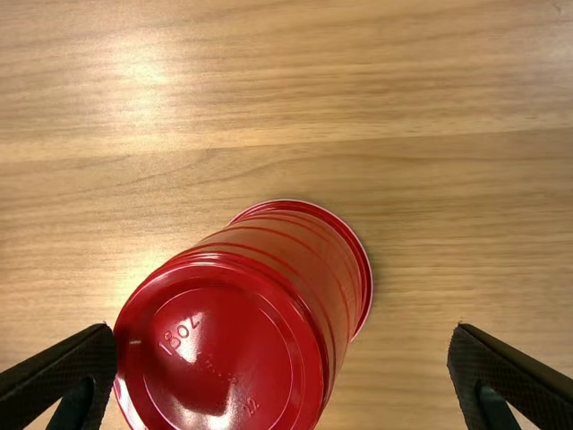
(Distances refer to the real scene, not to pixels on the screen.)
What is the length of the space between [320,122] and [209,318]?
5.57 inches

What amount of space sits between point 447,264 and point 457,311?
0.03 metres

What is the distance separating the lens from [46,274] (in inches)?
8.86

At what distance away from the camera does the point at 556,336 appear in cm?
19.5

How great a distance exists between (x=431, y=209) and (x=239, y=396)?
15.2 centimetres

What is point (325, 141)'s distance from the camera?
0.20 metres

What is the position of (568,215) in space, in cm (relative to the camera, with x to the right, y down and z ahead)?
(16.0, -0.1, 19.1)

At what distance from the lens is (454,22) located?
19.1cm

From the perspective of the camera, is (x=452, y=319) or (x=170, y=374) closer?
(x=170, y=374)

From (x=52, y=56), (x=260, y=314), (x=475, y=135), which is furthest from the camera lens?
(x=52, y=56)

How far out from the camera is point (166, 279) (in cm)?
9.6

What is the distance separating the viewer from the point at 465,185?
0.20 meters

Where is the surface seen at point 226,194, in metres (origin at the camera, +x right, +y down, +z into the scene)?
(-0.033, -0.013, 0.210)

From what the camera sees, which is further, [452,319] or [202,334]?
[452,319]

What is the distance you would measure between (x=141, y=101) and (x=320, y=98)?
0.360 ft

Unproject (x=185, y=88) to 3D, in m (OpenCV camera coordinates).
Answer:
(-0.057, -0.077, 0.209)

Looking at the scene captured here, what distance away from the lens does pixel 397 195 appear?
7.86 inches

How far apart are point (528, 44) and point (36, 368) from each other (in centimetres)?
25.2

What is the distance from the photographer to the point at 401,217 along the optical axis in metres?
0.20

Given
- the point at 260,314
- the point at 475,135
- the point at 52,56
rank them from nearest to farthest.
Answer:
the point at 260,314, the point at 475,135, the point at 52,56

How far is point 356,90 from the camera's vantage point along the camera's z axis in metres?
0.20

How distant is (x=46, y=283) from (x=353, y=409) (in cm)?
21.2

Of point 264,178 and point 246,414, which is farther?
point 264,178
